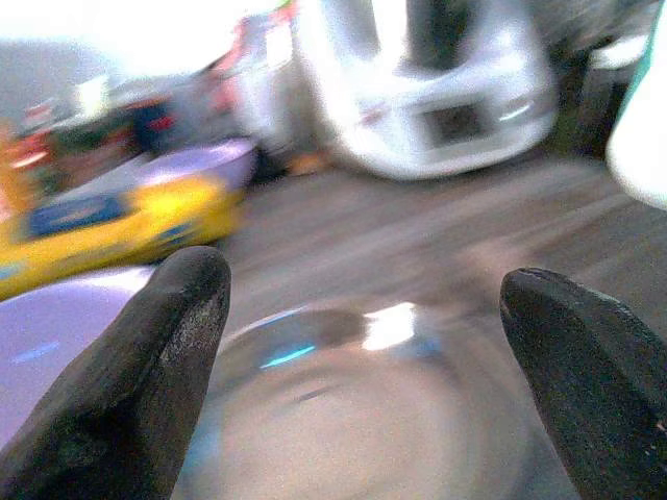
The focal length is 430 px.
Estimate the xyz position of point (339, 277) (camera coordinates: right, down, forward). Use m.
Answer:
(0.003, 0.020, 0.310)

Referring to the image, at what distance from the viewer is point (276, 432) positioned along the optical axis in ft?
0.602

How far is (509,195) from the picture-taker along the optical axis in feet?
1.330

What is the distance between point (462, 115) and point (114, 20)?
0.468 meters

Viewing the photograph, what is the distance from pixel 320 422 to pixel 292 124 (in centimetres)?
50.4

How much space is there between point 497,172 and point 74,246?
0.412m

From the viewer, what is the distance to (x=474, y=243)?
33.0 centimetres

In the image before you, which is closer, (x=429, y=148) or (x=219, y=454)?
(x=219, y=454)

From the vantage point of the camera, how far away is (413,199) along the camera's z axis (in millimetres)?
425

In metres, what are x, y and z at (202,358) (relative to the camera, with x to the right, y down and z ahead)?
(-0.027, 0.022, 0.084)

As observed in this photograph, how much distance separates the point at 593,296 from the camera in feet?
0.255

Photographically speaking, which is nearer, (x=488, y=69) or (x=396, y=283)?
(x=396, y=283)

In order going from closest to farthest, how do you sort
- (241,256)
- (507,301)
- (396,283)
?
(507,301) < (396,283) < (241,256)

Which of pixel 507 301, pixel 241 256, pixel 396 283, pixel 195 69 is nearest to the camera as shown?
pixel 507 301

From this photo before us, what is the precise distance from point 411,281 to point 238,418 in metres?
0.150

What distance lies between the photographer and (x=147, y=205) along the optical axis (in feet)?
1.176

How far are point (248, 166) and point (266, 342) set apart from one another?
13.78 inches

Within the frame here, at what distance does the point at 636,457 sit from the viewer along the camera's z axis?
0.061 meters

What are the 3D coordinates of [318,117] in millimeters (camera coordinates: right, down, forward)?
(-22, -175, 551)

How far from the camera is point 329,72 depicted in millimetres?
474

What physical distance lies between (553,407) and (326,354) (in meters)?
0.147

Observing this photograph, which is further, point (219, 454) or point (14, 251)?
point (14, 251)

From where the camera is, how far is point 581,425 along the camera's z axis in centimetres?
7.3
